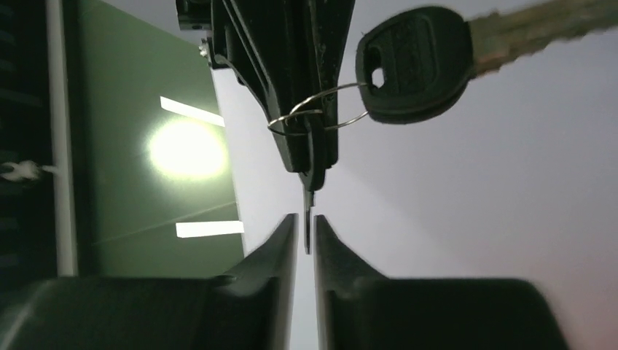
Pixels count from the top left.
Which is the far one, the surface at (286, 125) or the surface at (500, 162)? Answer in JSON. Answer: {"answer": "surface at (500, 162)"}
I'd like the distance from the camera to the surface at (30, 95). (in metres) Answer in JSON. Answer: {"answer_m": 2.23}
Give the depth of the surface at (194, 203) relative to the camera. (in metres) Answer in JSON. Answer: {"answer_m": 1.73}
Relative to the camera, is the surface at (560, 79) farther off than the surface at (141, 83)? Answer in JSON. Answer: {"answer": false}
